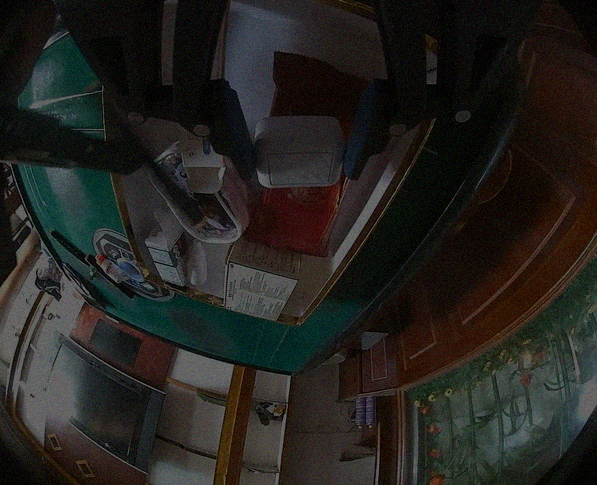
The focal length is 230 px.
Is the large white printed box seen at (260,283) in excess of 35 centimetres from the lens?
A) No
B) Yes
A
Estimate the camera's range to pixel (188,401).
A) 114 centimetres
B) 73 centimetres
A
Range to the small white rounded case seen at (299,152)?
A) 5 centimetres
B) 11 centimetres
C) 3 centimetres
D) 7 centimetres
B
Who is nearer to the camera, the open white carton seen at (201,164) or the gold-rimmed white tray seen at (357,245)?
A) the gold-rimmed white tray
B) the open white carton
B
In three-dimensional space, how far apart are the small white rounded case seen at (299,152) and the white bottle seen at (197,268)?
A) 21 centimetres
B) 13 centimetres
A
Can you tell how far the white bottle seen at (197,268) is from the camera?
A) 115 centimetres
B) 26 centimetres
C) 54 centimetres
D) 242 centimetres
B
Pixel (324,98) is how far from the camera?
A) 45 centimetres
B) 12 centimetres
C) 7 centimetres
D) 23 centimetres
B
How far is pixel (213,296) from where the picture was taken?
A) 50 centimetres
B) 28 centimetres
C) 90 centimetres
B
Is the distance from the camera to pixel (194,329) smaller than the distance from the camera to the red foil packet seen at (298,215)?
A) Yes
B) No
B
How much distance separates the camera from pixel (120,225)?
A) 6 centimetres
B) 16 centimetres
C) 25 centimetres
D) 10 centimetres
C
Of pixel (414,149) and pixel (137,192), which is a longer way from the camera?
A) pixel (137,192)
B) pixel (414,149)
A
